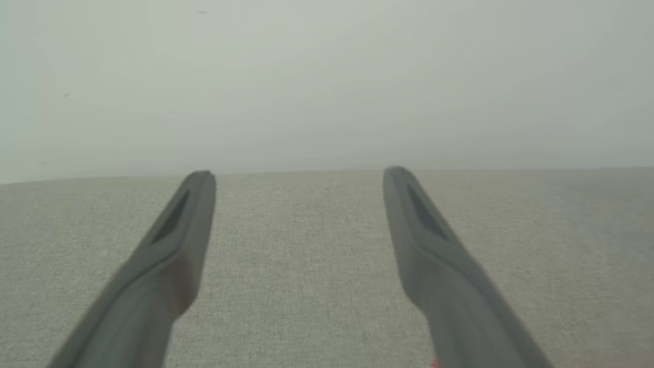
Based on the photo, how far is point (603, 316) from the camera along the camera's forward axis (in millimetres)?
307

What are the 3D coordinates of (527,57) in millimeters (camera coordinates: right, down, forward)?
(314, -199, 654)

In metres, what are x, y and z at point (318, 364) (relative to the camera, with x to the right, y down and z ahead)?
(-0.005, 0.110, 0.269)

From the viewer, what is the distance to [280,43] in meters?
0.610

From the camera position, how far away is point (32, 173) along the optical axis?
681 mm

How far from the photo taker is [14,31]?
0.571 m

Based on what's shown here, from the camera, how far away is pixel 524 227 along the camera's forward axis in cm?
40.4

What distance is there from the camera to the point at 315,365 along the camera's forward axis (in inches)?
10.56

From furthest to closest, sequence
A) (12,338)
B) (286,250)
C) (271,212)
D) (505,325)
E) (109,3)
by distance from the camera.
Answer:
1. (109,3)
2. (271,212)
3. (286,250)
4. (12,338)
5. (505,325)

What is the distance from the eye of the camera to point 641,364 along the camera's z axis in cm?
27.4

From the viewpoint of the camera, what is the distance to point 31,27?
57.1 centimetres

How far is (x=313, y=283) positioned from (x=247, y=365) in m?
0.082

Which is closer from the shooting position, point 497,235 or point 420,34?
point 497,235

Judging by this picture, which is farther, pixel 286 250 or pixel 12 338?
pixel 286 250

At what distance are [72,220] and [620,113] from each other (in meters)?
0.821

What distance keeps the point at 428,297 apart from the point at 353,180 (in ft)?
1.341

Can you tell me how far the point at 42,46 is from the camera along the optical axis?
58.5 centimetres

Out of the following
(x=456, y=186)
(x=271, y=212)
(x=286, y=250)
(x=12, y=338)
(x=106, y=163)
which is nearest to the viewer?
(x=12, y=338)

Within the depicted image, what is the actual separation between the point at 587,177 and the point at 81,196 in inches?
22.85

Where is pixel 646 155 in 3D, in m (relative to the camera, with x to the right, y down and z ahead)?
(0.576, -0.051, 0.761)

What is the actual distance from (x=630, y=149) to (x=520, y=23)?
0.332 meters

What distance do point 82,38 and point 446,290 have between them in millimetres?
669

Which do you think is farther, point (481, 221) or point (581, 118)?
point (581, 118)
